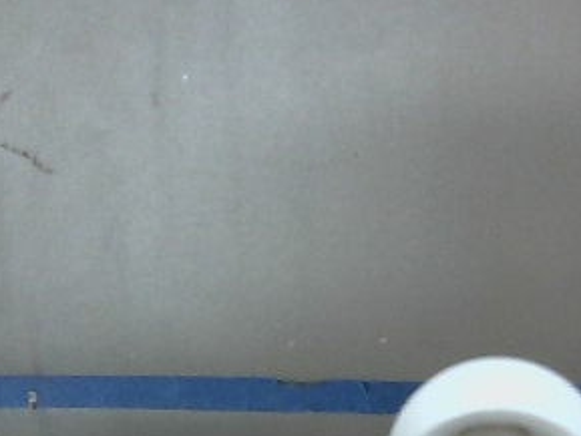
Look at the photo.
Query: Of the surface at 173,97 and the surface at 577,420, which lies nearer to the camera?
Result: the surface at 577,420
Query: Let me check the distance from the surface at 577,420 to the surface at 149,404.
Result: 17.2 cm
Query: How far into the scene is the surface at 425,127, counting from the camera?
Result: 25.0 cm
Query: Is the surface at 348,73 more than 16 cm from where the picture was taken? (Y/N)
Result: Y
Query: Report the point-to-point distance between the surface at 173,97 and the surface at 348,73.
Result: 4.9 cm
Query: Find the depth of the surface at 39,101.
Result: 27.6 cm
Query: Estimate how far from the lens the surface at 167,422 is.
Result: 27.1 cm
